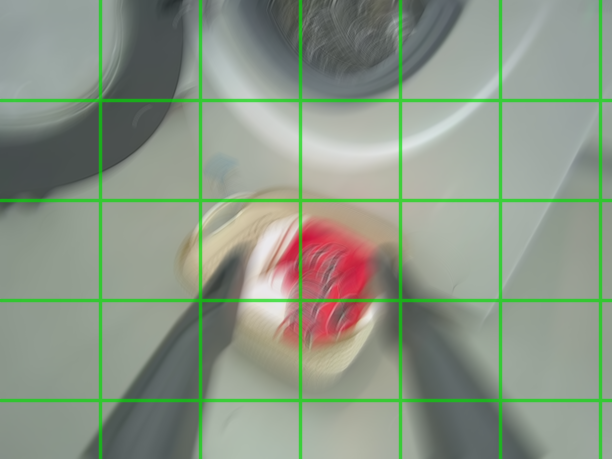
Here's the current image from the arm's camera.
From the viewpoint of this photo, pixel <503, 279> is 17 inches away.
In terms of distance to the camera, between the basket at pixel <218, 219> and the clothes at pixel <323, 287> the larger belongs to the basket.
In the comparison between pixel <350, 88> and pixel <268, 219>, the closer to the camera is pixel <350, 88>.
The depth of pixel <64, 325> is 22 inches.
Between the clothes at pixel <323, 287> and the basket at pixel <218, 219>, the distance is 9 inches.
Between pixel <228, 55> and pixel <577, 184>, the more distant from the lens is pixel <577, 184>.
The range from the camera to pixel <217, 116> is 23 inches.
